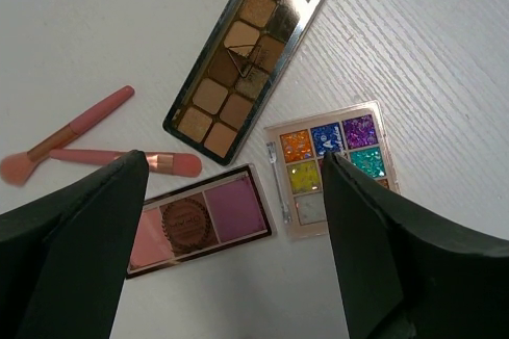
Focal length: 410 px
With the camera turned upside down around its lens axis, which side of the pink palette at pixel (197, 232) would the multicolour palette at pixel (304, 177) be on, left or right? left
After rotating the image a quarter turn to the left, would the pink palette at pixel (197, 232) sit above or below the multicolour palette at pixel (304, 177)? below
If a banner gradually covered the image from the top down, which of the multicolour palette at pixel (304, 177) or the pink palette at pixel (197, 232) would be hidden first? the multicolour palette
In a NumPy image array indexed as img[row, col] with row 0 at the top, is the row index of the multicolour palette at pixel (304, 177) larger than that of the pink palette at pixel (197, 232)? no
